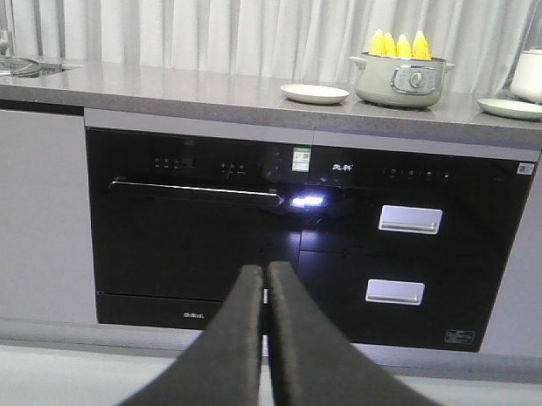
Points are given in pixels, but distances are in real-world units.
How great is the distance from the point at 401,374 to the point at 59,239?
1112mm

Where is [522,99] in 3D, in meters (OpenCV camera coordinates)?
(0.904, -0.373, 1.576)

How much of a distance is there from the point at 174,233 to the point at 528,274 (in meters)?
1.01

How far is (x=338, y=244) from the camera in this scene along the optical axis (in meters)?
1.24

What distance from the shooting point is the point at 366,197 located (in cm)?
118.1

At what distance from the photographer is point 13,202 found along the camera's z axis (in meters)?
1.17

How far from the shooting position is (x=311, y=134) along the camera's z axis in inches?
43.70

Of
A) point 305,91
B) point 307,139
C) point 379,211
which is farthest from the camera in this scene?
point 305,91

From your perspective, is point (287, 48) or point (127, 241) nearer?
point (127, 241)

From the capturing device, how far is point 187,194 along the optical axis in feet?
3.77

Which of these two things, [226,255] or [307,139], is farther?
[226,255]

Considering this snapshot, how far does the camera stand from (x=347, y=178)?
45.60 inches

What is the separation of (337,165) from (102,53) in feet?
3.40

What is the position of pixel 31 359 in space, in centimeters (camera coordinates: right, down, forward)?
(-71.8, 46.9, 132.2)

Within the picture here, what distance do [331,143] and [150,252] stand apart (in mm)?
590

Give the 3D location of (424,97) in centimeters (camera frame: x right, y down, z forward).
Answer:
(41.2, -28.5, 116.8)

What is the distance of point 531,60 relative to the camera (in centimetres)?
150.4

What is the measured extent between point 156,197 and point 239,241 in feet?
0.85

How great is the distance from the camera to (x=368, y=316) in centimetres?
133.7

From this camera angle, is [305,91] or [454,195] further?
[305,91]

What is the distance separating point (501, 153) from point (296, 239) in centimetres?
57.7

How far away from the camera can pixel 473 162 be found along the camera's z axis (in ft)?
3.74

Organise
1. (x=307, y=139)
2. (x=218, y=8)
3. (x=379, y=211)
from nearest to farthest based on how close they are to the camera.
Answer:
(x=307, y=139), (x=379, y=211), (x=218, y=8)
